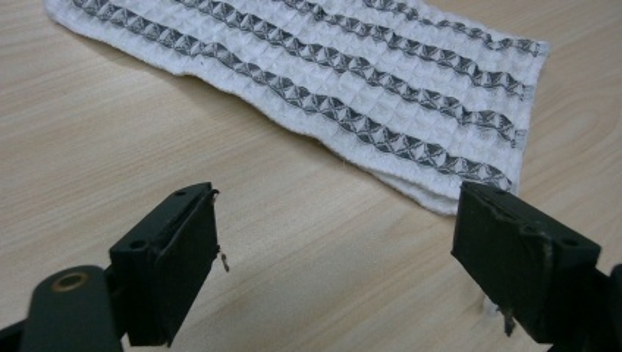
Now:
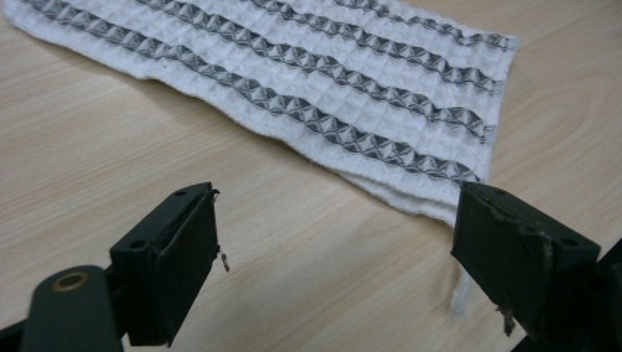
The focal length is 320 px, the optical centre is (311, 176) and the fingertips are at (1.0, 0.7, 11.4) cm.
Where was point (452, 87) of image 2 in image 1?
[482, 91]
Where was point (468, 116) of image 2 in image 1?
[499, 120]
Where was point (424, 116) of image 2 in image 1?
[456, 119]
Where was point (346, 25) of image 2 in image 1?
[377, 27]
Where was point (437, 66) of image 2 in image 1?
[468, 70]
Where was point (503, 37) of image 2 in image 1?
[534, 42]
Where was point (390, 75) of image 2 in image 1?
[421, 77]
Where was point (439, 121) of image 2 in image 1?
[470, 123]
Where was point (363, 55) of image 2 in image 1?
[393, 56]
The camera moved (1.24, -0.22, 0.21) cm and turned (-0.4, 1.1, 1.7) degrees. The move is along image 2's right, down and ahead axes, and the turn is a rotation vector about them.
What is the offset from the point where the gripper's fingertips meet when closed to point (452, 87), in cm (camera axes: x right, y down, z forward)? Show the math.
Match in image 1: (482, 91)
Lens distortion: small
Without the rotation = (482, 91) rotated by (0.4, -1.1, -1.7) degrees = (472, 85)
Parallax in x = 472 − 452 = 20 px
Pixels from centre = 472 − 311 = 161 px
Depth = (focal length × move right − pixels from centre × move ahead) ÷ parallax = (320 × 1.24 − 161 × 0.21) ÷ 20 = (396.8 − 33.81) ÷ 20 = 362.99 ÷ 20 = 18.1 cm
Right of the camera = (x − centre x) × depth ÷ focal length = (452 − 311) × 18.1 ÷ 320 = 8.0 cm
Down from the camera = (y − centre y) × depth ÷ focal length = (87 − 176) × 18.1 ÷ 320 = -5.0 cm
Offset = (right, down, depth) − fingertips = (8.0, -5.0, 18.1) − (1.0, 0.7, 11.4) = (7.0, -5.7, 6.7) cm
Between the fingers? no
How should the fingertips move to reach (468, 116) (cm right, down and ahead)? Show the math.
Match in image 1: (499, 120)
Lens distortion: small
Without the rotation = (499, 120) rotated by (0.4, -1.1, -1.7) degrees = (489, 113)
Parallax in x = 489 − 468 = 21 px
Pixels from centre = 489 − 311 = 178 px
Depth = (focal length × move right − pixels from centre × move ahead) ÷ parallax = (320 × 1.24 − 178 × 0.21) ÷ 21 = (396.8 − 37.38) ÷ 21 = 359.42 ÷ 21 = 17.1 cm
Right of the camera = (x − centre x) × depth ÷ focal length = (468 − 311) × 17.1 ÷ 320 = 8.4 cm
Down from the camera = (y − centre y) × depth ÷ focal length = (116 − 176) × 17.1 ÷ 320 = -3.2 cm
Offset = (right, down, depth) − fingertips = (8.4, -3.2, 17.1) − (1.0, 0.7, 11.4) = (7.4, -3.9, 5.7) cm
Between the fingers? no
